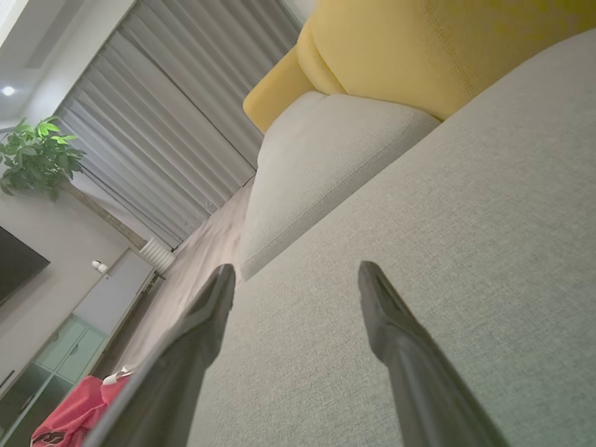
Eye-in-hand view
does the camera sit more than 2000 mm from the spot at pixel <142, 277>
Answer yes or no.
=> Yes.
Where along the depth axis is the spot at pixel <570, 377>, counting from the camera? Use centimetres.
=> I'd say 14 cm.
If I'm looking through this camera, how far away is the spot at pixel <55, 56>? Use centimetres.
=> It's roughly 327 cm from the lens.
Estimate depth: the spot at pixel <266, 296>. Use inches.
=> Around 16 in.
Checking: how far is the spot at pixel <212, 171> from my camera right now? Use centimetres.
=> The camera is 399 cm from the spot at pixel <212, 171>.
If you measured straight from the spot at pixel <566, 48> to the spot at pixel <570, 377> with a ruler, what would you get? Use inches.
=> Somewhere around 16 in.
